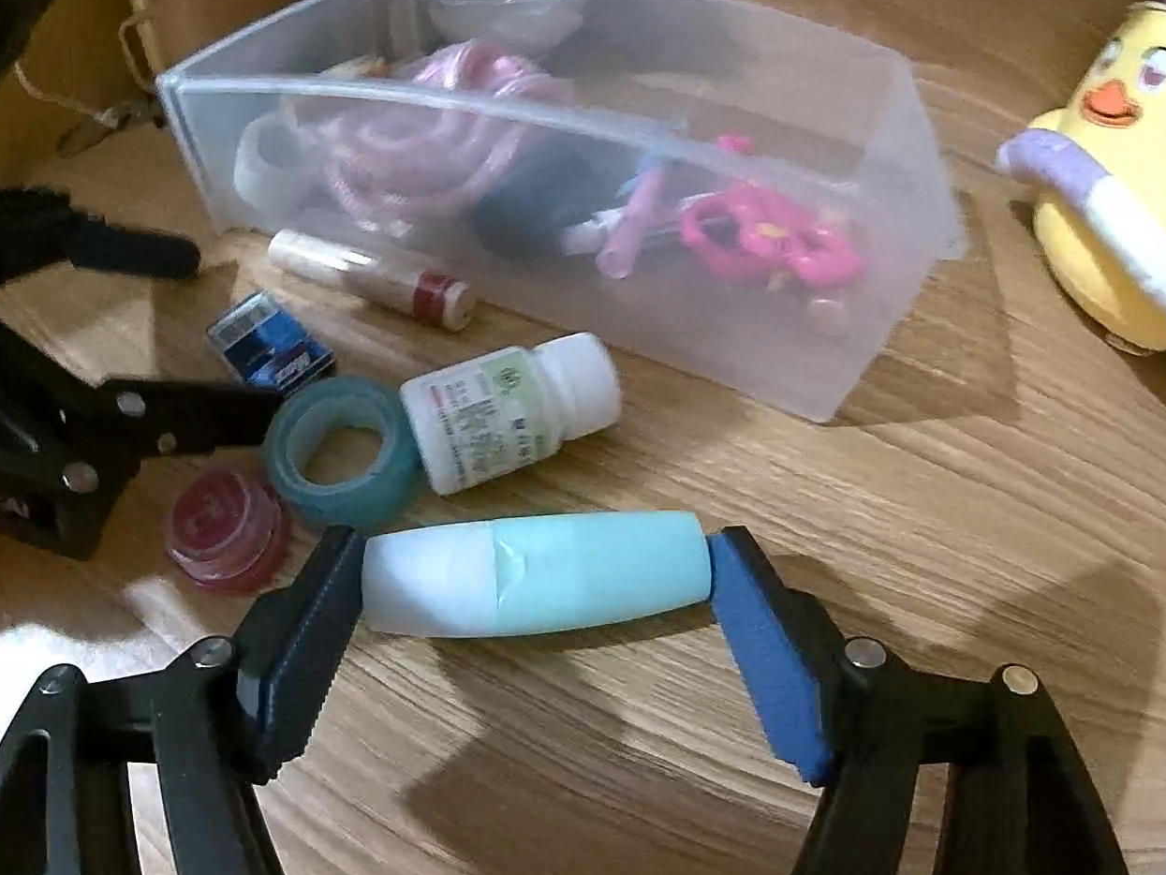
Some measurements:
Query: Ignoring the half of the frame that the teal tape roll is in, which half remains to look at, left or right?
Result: right
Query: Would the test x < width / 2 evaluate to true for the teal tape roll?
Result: yes
